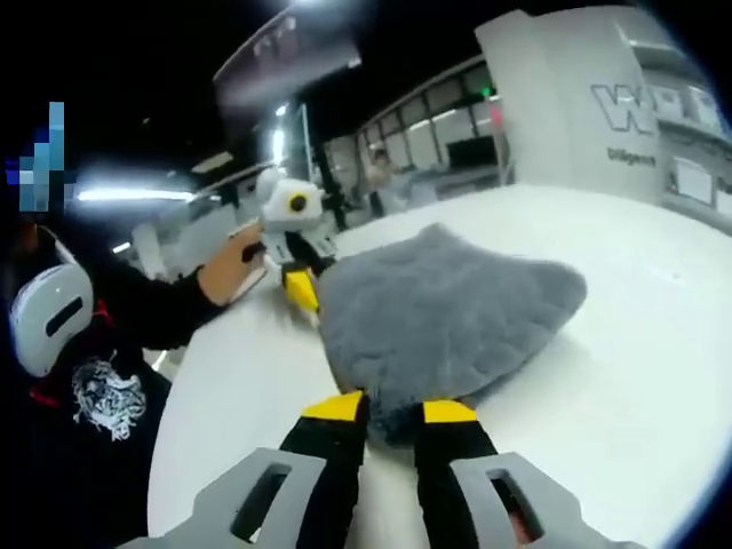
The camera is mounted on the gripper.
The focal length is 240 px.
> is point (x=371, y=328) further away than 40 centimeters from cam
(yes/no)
no
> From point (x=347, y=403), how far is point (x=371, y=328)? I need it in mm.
59 millimeters
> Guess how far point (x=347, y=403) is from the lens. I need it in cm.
9.7 centimeters
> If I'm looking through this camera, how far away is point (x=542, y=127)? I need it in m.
1.658 meters
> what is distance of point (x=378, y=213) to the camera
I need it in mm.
3160 millimeters
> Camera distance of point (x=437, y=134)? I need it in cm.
375.8 centimeters
